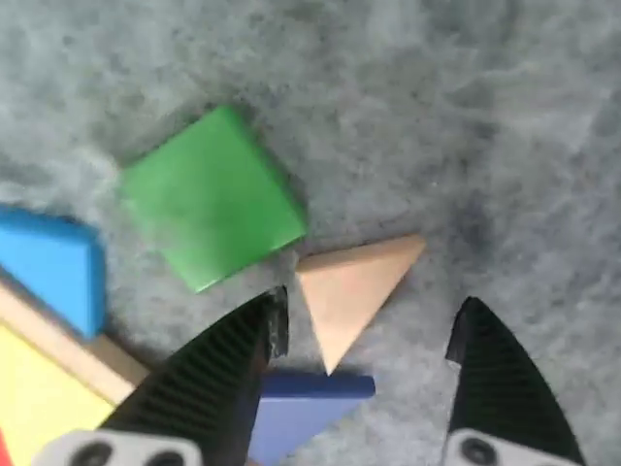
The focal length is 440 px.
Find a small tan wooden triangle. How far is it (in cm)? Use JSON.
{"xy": [354, 281], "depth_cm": 11.2}
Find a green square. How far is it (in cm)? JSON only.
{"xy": [212, 197], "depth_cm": 10.3}
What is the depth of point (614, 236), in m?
0.11
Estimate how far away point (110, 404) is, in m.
0.14
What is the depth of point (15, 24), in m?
0.10
